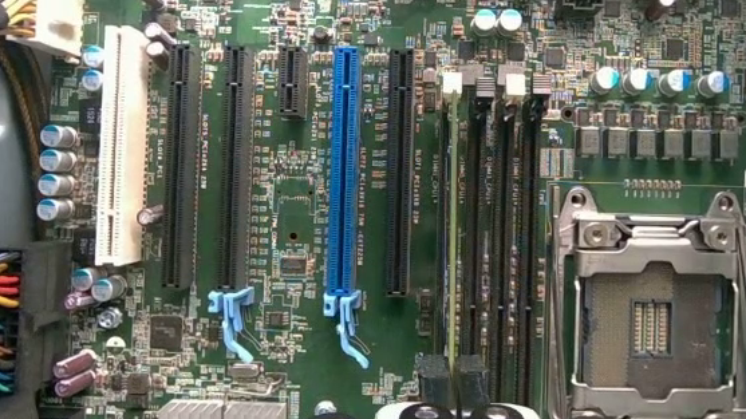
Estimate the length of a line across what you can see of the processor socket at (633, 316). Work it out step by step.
True span ≈ 6.4 cm
Opposite edges: (567, 320), (737, 311)
Span in pixels = √((737 - 567)² + (320 - 311)²) = 170 px
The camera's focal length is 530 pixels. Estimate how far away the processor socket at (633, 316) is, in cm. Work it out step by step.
Depth = focal length × true span / span in pixels = 530 × 6.4 / 170 = 20.0 cm
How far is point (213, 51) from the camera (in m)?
0.201
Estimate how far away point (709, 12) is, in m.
0.201
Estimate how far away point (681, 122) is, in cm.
19.9
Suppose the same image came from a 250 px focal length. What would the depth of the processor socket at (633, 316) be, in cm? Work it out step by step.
Depth = focal length × true span / span in pixels = 250 × 6.4 / 170 = 9.4 cm
